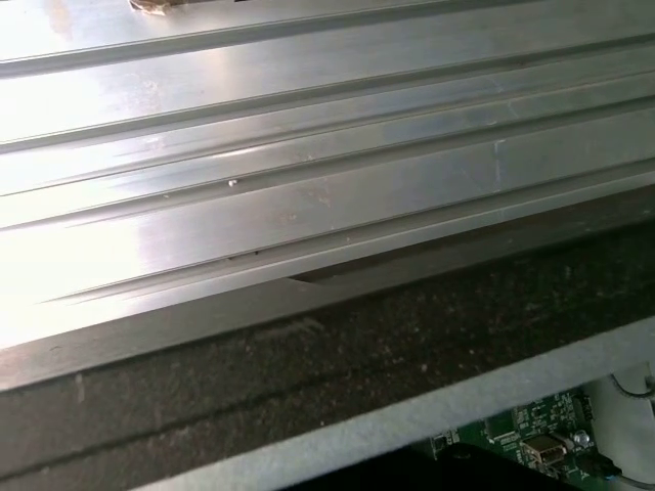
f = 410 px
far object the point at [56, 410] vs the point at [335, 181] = point at [335, 181]
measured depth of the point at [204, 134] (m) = 0.214
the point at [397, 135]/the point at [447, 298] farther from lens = point at [397, 135]
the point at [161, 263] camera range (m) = 0.212
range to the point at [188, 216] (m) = 0.214
